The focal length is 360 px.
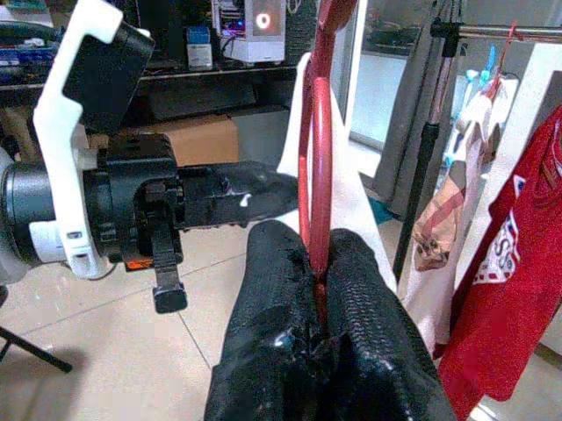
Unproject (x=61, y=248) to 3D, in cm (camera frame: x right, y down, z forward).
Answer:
(-9.4, 1.9, 15.3)

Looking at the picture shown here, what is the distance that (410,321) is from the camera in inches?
2.61

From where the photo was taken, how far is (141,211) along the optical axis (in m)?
0.160

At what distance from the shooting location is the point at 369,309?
6.3 cm

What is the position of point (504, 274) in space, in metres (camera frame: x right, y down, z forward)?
(0.356, 0.109, 0.554)

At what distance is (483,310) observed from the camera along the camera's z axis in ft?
1.903

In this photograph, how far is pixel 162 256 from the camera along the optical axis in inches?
6.15

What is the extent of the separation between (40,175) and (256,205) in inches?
3.73

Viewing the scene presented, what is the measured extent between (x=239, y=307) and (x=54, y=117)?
10.6cm

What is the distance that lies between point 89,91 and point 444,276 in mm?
583

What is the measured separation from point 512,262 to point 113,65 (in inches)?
23.94

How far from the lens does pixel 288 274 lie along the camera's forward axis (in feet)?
0.231

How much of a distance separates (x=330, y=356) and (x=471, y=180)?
54.2 centimetres

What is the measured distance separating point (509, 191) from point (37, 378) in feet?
3.829

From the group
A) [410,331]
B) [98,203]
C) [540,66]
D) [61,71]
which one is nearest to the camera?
[410,331]

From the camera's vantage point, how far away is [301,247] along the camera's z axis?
0.080 meters

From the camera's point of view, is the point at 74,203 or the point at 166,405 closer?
the point at 74,203

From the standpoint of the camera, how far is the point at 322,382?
6.1cm

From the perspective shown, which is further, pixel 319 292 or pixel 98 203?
pixel 98 203

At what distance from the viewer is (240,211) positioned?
172 mm

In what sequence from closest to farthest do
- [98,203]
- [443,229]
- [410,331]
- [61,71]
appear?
[410,331], [61,71], [98,203], [443,229]

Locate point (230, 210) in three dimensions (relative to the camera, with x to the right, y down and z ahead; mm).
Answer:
(-24, 2, 171)

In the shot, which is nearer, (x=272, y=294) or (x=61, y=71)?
(x=272, y=294)
